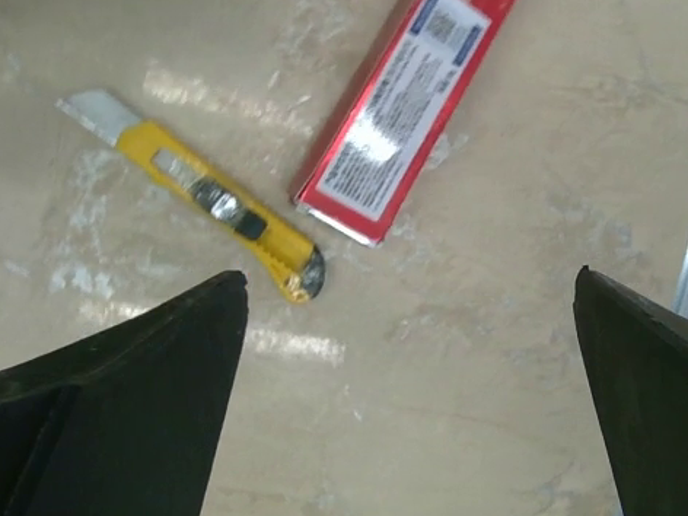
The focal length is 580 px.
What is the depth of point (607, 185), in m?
0.383
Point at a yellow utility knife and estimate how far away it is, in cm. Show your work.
Location: (283, 249)
Edge pixels: (86, 92), (322, 288)
Size in the image = √((322 − 86)² + (288 − 92)²) = 307 px
True size ≈ 15.5 cm
Distance from the camera = focal length × true size / size in the image = 580 × 15.5 / 307 = 29.3 cm
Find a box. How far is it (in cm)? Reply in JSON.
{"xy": [368, 155], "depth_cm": 28.7}
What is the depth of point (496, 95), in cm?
35.0
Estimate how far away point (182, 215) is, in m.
0.299
